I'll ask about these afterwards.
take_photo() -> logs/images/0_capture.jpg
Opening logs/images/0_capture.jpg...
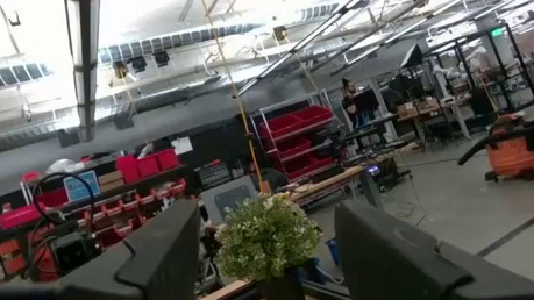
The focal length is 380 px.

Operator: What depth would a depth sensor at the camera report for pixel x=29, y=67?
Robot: Approx. 3.30 m.
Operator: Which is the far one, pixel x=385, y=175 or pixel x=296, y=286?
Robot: Pixel x=385, y=175.
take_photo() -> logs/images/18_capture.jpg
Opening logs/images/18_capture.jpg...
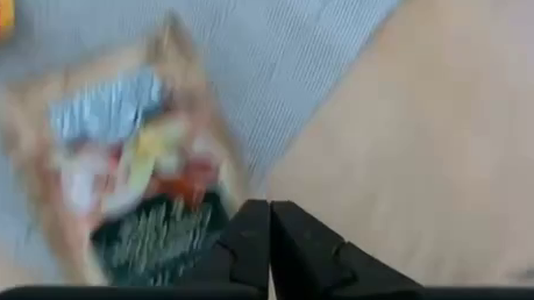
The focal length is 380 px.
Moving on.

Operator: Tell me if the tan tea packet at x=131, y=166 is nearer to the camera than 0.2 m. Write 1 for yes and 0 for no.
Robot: 1
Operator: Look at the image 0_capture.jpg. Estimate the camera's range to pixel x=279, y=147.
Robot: Approx. 4.33 m.
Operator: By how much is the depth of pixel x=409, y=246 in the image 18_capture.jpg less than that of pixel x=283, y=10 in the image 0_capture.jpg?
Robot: 4.29 m.
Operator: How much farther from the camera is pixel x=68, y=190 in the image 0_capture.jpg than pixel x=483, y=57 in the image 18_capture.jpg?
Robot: 1.79 m.
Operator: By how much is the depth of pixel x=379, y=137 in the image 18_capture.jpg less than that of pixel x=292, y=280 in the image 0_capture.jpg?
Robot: 0.52 m.
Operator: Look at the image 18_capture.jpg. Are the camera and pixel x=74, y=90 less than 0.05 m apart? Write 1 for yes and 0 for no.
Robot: 0
